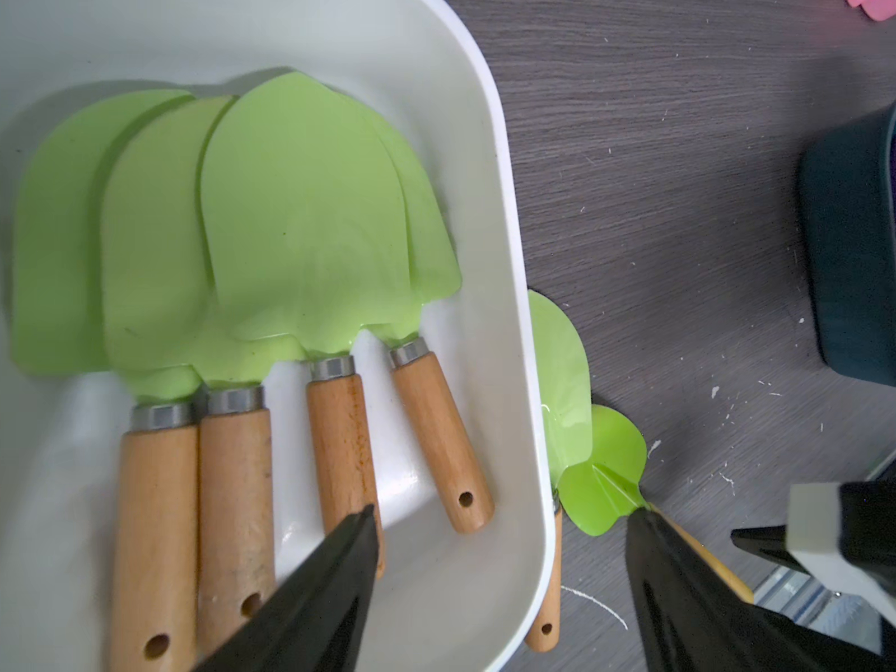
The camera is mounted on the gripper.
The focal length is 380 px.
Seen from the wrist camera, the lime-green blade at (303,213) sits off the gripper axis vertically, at 59 millimetres up.
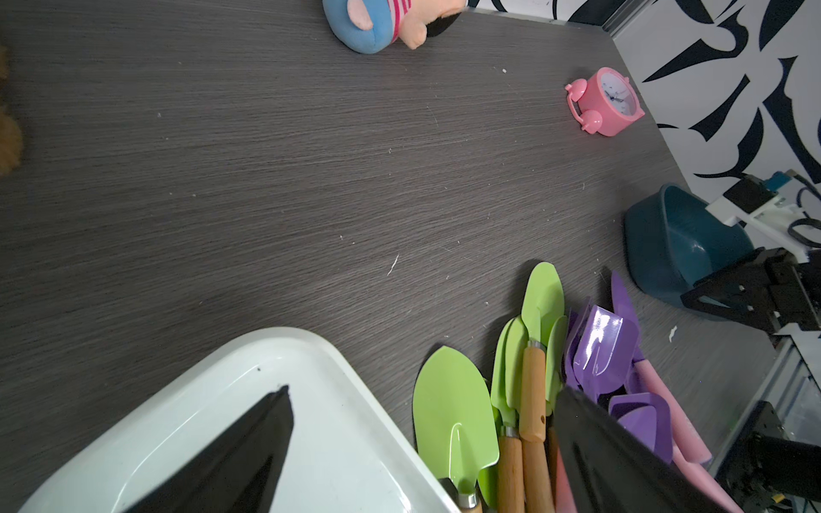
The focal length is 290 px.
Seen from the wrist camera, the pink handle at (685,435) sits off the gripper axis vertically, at 232 millimetres down.
